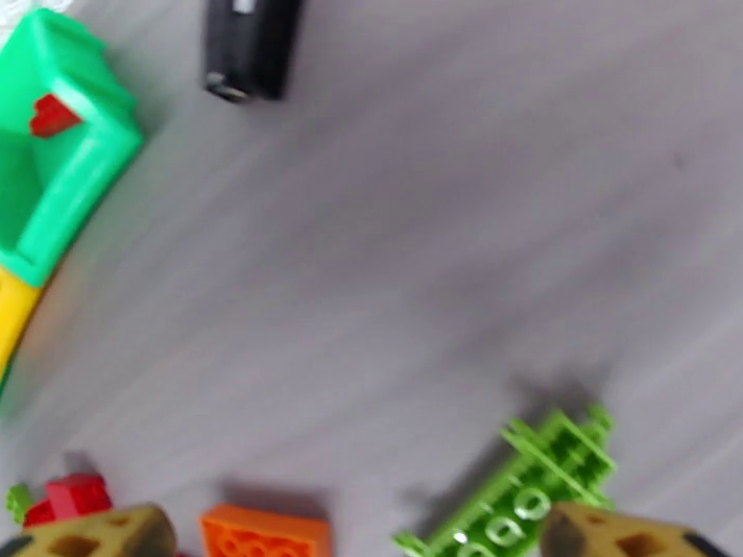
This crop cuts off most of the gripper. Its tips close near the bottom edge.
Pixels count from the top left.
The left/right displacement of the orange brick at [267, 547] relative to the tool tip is 2 inches left.
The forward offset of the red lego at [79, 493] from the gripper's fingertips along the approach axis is 3 inches.
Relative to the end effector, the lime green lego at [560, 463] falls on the right.
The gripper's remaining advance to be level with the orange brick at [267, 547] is 2 inches.
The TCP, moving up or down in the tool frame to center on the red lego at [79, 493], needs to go 5 inches down.
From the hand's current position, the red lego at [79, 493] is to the left.
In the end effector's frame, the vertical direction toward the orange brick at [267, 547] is down.
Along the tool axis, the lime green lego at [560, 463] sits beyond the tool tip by 2 inches.
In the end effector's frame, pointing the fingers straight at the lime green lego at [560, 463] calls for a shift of 3 inches right and 1 inch down.
